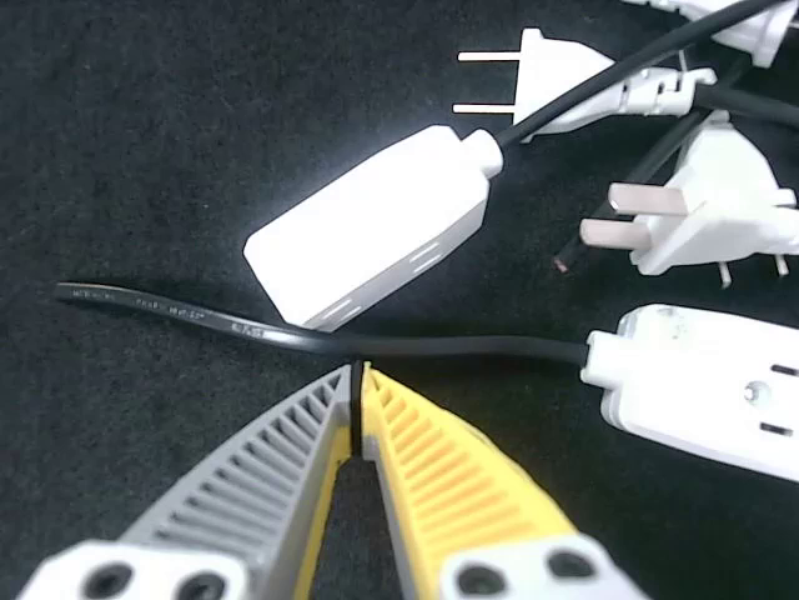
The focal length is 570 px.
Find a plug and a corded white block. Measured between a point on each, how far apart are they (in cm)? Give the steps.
Plug: at (700, 381), depth ≈ 11.5 cm
Corded white block: at (372, 230), depth ≈ 11.1 cm
Offset in the image plane ≈ 7.2 cm
Depth offset = 11.5 - 11.1 = 0.4 cm
Straight-line distance = sqrt(offset in the image plane^2 + depth offset^2) = sqrt(7.2^2 + 0.4^2) = 7.2 cm
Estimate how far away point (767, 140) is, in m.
0.137
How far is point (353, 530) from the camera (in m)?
0.133
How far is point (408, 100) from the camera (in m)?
0.142
